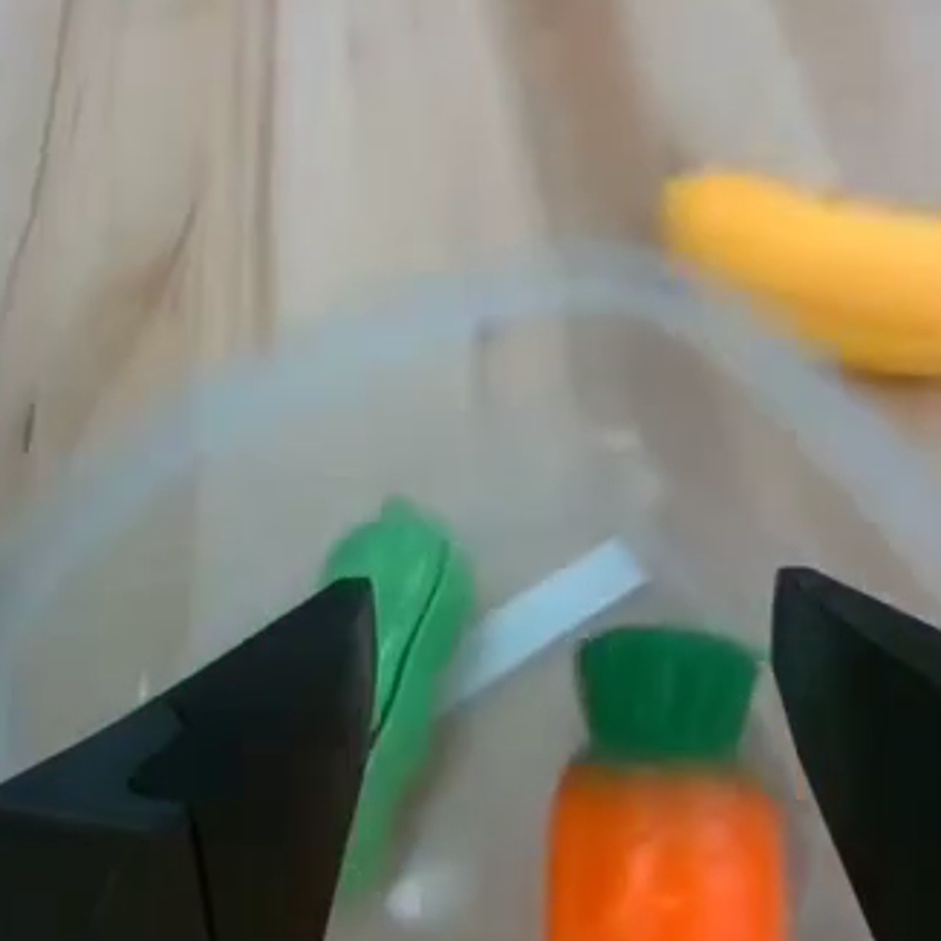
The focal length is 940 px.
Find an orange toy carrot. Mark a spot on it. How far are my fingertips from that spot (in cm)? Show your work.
Where the fingertips would meet: pixel (569, 615), depth ≈ 11.0 cm
Orange toy carrot: pixel (668, 876), depth ≈ 14.6 cm
Ahead = object depth - fingertip depth = 14.6 - 11.0 = 3.6 cm
Right of the fingertips ≈ 1.9 cm
Down from the fingertips ≈ 4.7 cm
Distance = √(ahead² + right² + down²) = √(3.6² + 1.9² + 4.7²) = 6.2 cm
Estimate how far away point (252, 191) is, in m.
0.277
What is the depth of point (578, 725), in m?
0.193
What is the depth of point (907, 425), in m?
0.221
